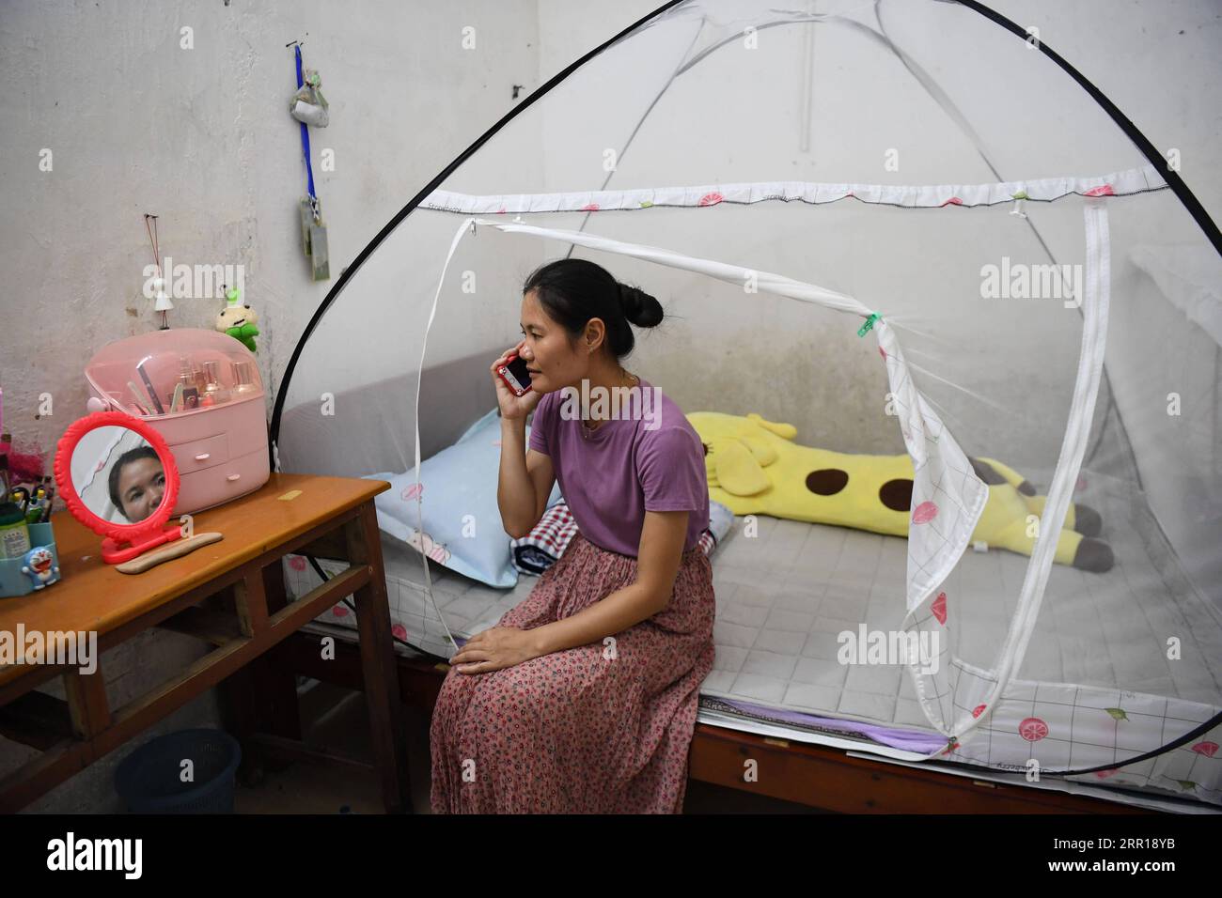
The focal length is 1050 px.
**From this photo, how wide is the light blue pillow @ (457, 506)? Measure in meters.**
Close to 0.39 metres.

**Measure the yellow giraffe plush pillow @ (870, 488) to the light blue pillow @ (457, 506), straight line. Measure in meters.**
About 1.09 metres apart.

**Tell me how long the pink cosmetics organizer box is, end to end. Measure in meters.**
Around 0.35 metres, longest side.

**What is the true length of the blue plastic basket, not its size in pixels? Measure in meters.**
Maybe 0.25 metres.

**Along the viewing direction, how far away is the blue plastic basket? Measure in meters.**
The camera is 2.04 metres from the blue plastic basket.

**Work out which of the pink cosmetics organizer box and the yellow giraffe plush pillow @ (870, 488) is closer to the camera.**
The pink cosmetics organizer box, I think.

